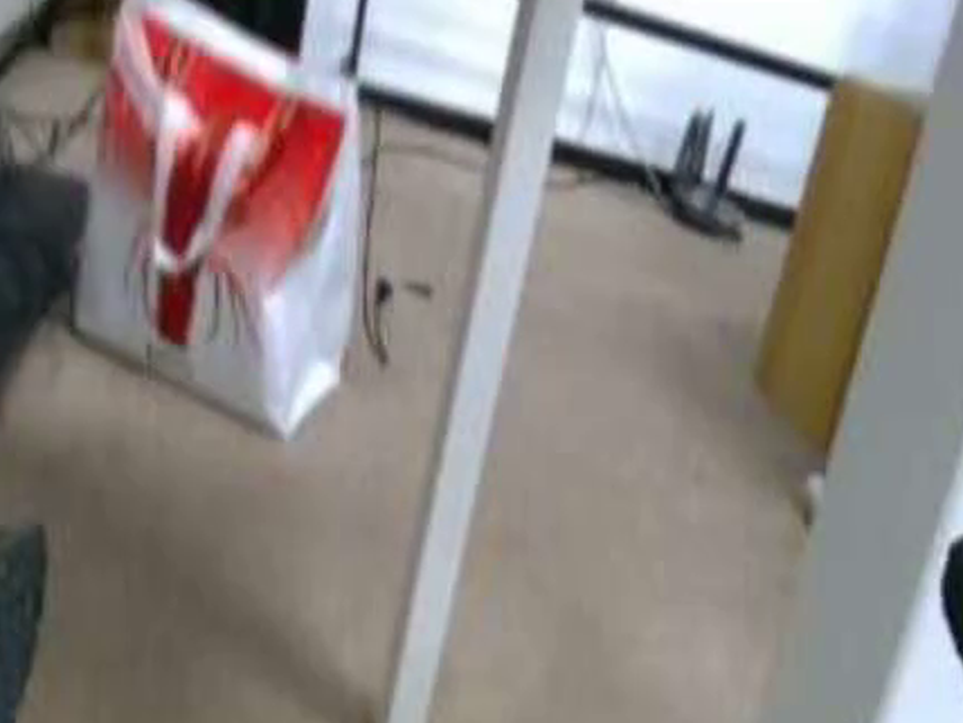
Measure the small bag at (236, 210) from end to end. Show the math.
True size ≈ 30.9 cm
Endpoints: (93, 189), (358, 228)
Size in the image = √((358 − 93)² + (228 − 189)²) = 268 px
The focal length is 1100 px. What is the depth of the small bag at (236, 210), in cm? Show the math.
Distance from the camera = focal length × true size ÷ size in the image = 1100 × 30.9 ÷ 268 = 126.8 cm
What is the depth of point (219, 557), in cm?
103.6
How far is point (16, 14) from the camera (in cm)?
209.2
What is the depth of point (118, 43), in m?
1.238
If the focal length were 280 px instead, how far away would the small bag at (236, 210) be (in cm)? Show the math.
Distance from the camera = focal length × true size ÷ size in the image = 280 × 30.9 ÷ 268 = 32.3 cm
